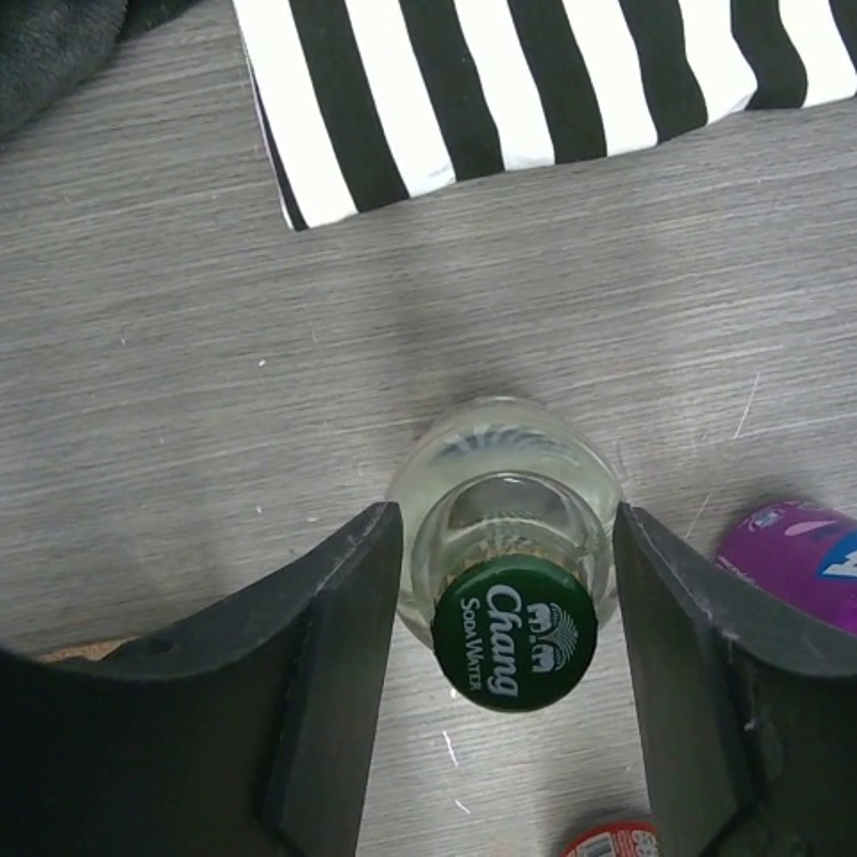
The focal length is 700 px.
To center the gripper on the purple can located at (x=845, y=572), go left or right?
Right.
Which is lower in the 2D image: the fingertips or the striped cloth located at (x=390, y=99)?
The fingertips.
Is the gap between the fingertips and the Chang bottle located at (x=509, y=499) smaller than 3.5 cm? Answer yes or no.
Yes.
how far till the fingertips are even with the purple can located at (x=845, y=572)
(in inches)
0.6 in.
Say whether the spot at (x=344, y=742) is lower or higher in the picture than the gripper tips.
Lower.
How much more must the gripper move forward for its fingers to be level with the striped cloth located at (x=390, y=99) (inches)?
6.6 in.
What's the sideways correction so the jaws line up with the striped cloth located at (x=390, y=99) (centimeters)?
4.3 cm left.
